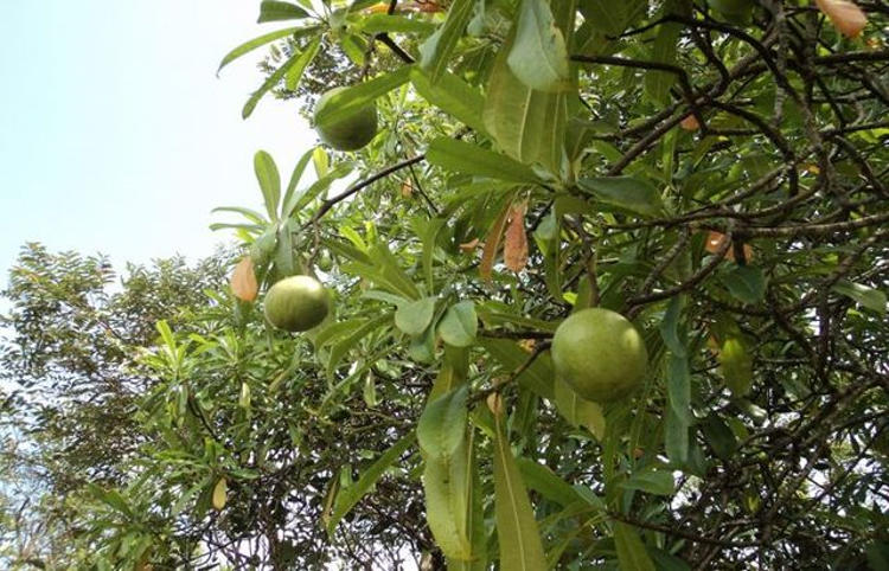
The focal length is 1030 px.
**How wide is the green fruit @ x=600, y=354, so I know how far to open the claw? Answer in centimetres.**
approximately 7.7 cm

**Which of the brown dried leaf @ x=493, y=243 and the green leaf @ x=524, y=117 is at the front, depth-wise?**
the green leaf

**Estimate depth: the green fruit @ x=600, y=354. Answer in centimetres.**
approximately 90.5 cm

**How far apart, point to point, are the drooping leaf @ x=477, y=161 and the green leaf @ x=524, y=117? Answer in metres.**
approximately 0.130 m

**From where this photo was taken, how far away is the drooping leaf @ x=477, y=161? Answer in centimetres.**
approximately 98.6 cm

